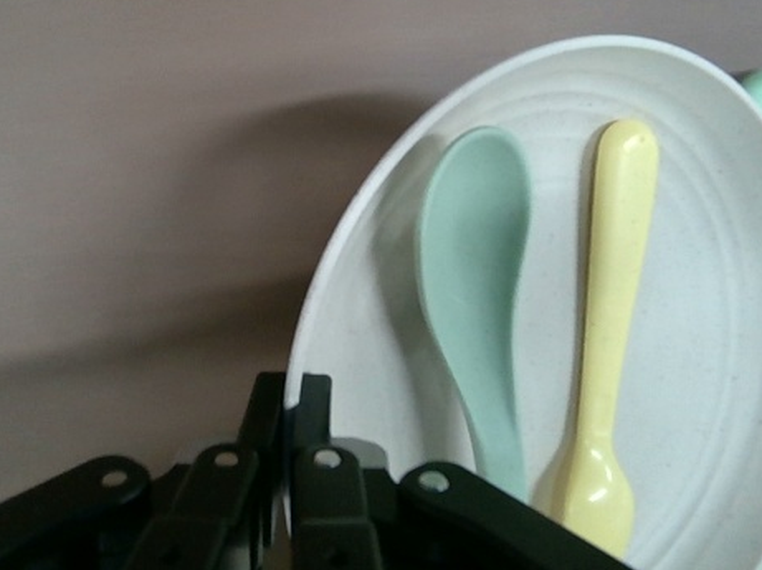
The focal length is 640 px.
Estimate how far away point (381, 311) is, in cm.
16.8
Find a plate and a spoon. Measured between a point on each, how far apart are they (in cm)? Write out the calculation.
Plate: at (721, 384), depth ≈ 20.9 cm
Spoon: at (476, 204), depth ≈ 17.0 cm
Offset across the image ≈ 10.8 cm
Depth offset = 20.9 - 17.0 = 3.9 cm
Straight-line distance = √(offset across the image² + depth offset²) = √(10.8² + 3.9²) = 11.5 cm
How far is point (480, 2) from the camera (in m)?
0.25
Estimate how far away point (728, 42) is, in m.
0.29
